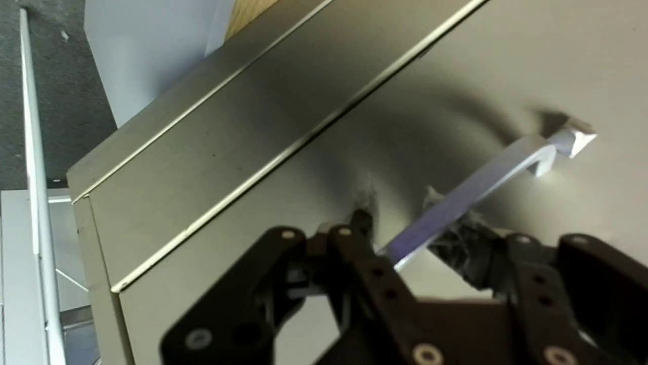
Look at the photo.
How distant is pixel [264, 180] from pixel [542, 64]? Answer in centimeters.
16.3 centimetres.
Which is the far one, pixel [418, 150] or pixel [441, 312]?
Pixel [418, 150].
What is the distance between the camera and pixel [264, 180]? Answer in centimeters.
22.0 centimetres.
Estimate the distance from the camera to pixel [123, 286]. Answer in centimeters.
21.9 centimetres.
I need to know which is nearer the camera, pixel [542, 64] or pixel [167, 155].
Pixel [542, 64].
Less than 10 centimetres from the camera: is that where pixel [249, 180] is?
Nope.
